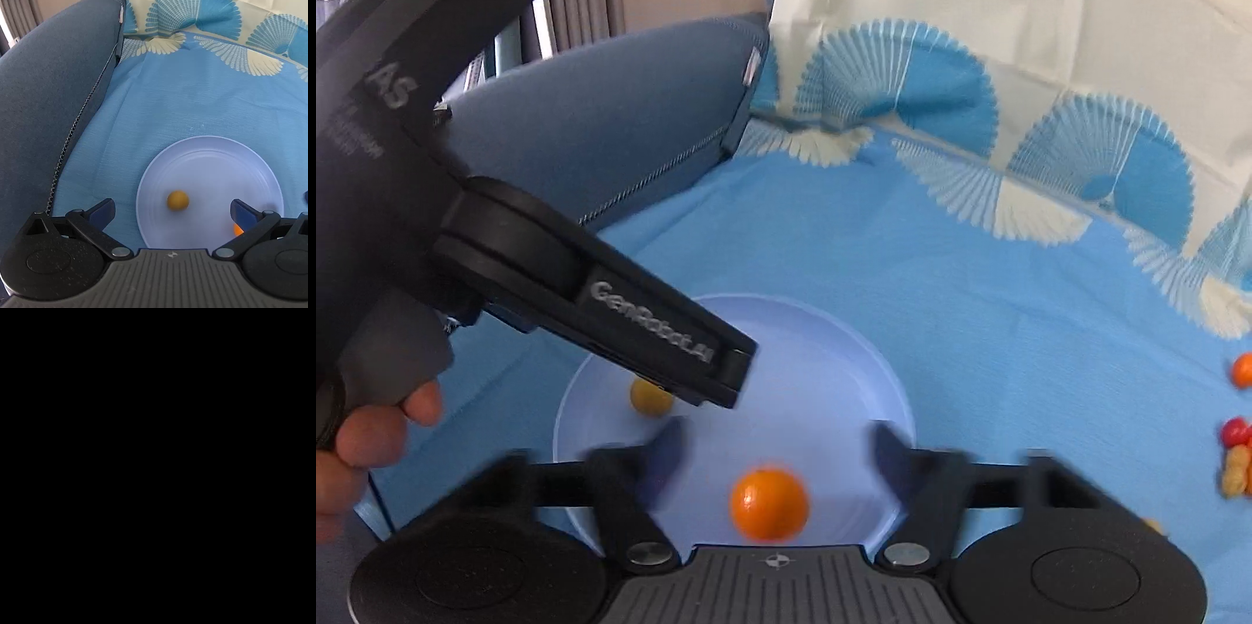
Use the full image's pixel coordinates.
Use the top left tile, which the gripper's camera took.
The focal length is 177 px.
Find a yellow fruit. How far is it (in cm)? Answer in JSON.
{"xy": [178, 200], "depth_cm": 21.0}
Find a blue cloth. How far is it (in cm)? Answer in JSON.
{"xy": [202, 106], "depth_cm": 30.9}
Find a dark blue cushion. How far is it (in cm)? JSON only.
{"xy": [48, 106], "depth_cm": 17.6}
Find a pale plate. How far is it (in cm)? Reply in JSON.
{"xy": [202, 151], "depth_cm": 25.2}
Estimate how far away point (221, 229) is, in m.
0.210
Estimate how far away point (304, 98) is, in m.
0.348
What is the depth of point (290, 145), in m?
0.284
